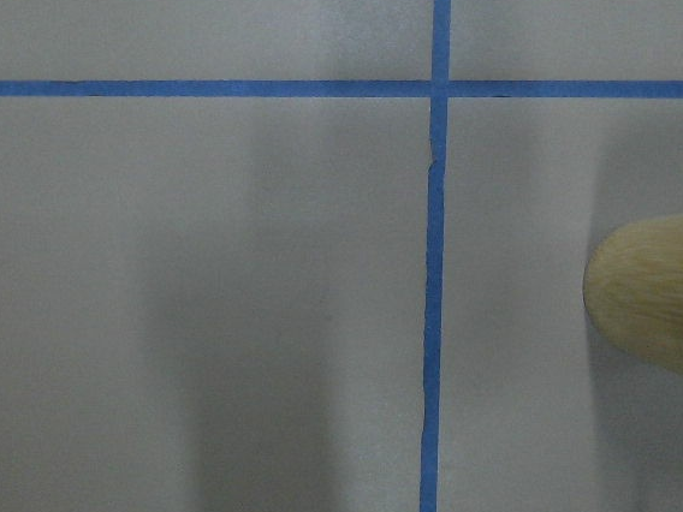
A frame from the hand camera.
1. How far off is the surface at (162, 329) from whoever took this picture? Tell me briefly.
34.4cm.
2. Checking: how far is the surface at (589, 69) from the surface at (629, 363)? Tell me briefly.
Around 17.4cm.
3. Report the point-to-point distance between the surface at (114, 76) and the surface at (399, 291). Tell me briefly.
Best guess: 21.9cm.
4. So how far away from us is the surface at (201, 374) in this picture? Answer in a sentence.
I'd say 34.4cm.
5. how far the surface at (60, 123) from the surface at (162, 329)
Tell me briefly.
Best guess: 14.4cm.
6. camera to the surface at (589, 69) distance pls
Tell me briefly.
Close to 32.2cm.
